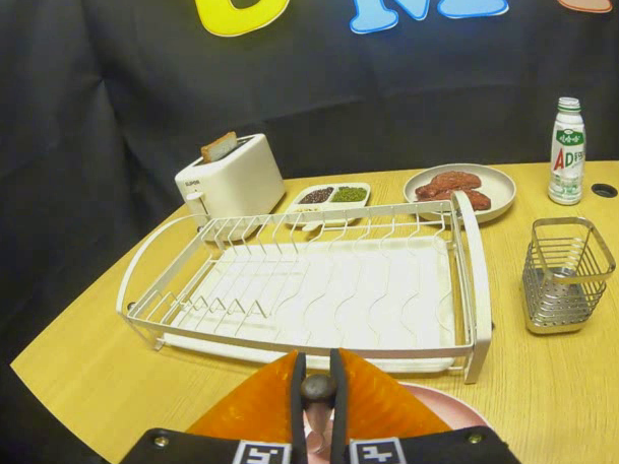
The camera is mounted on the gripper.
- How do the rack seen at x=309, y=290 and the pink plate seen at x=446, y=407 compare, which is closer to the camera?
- The pink plate.
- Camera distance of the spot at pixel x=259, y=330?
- 37.4 cm.
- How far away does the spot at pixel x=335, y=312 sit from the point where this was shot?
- 36.7 cm.
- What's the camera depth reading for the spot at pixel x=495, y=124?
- 56.2 cm.
